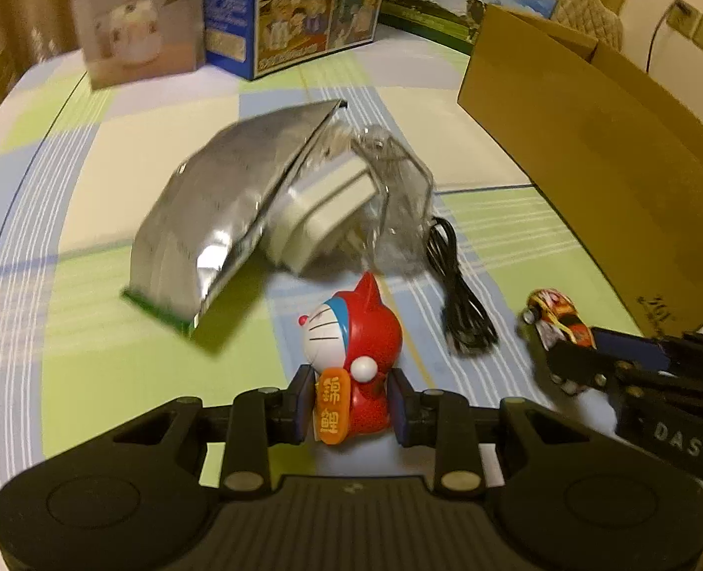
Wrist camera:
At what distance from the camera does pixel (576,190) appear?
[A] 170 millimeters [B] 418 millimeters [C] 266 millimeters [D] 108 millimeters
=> [C] 266 millimeters
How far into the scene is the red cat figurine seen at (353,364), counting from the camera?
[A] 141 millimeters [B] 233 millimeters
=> [A] 141 millimeters
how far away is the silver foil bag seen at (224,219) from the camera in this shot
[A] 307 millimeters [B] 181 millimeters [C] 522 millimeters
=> [B] 181 millimeters
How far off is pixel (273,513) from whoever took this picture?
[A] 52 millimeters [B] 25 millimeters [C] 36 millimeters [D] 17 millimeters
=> [A] 52 millimeters
